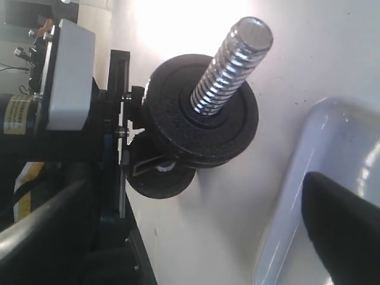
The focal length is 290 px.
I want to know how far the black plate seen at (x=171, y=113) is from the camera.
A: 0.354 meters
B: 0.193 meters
B
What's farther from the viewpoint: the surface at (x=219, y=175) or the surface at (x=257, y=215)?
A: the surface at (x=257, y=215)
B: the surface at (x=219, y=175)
B
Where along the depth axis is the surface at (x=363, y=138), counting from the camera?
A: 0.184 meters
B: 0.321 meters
A
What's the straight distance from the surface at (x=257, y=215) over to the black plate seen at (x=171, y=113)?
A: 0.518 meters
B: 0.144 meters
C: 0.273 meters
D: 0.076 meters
B
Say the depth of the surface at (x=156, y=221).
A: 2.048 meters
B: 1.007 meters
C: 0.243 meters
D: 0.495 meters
D
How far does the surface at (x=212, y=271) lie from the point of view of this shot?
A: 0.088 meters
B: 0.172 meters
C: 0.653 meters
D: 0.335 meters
D
